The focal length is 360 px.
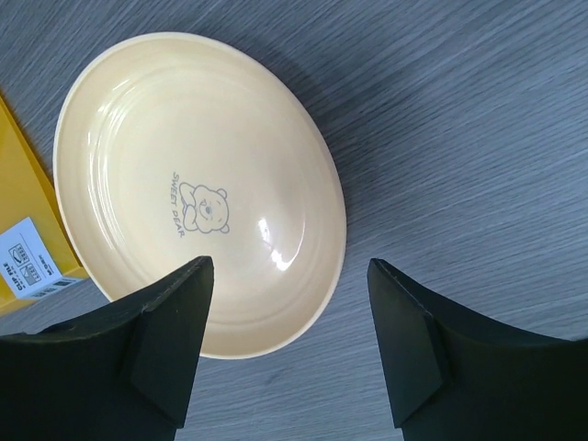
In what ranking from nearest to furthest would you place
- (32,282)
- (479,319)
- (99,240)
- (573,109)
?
(479,319) → (573,109) → (99,240) → (32,282)

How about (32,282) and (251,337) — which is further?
(32,282)

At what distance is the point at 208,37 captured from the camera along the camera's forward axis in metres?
0.200

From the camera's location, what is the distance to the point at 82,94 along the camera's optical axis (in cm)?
20.8

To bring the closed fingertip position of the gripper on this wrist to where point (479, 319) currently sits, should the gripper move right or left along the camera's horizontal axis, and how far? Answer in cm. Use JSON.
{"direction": "right", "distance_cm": 4.6}

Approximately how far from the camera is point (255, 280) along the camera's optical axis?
236 millimetres

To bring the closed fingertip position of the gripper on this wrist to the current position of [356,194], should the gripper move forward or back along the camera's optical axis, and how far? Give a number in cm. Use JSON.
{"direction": "forward", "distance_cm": 5.2}

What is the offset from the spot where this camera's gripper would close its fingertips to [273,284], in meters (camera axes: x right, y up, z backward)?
(-0.011, -0.023, -0.082)

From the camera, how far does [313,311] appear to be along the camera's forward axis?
20.1cm

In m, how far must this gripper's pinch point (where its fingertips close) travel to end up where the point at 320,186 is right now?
0.060

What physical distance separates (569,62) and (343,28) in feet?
0.330

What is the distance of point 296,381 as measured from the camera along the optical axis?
0.261 metres

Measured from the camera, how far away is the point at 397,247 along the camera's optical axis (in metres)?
0.204

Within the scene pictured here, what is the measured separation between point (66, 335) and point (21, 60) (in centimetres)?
27.0

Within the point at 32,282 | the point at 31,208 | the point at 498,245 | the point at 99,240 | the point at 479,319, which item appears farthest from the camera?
the point at 32,282

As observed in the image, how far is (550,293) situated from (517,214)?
0.047 metres

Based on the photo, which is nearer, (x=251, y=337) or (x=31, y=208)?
(x=251, y=337)

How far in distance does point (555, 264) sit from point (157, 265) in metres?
0.242

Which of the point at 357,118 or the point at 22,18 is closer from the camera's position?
the point at 357,118

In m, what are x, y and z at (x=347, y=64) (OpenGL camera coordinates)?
(0.026, 0.079, -0.181)

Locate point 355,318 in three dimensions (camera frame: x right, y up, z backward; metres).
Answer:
(0.038, -0.062, -0.227)

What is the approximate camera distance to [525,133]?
0.543 feet

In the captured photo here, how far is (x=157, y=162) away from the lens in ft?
0.759

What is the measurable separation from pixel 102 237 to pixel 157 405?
194mm

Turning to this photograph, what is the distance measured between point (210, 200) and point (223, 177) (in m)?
0.019

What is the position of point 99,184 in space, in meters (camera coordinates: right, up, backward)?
(-0.133, 0.024, -0.243)

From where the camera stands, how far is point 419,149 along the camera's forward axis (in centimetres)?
18.3
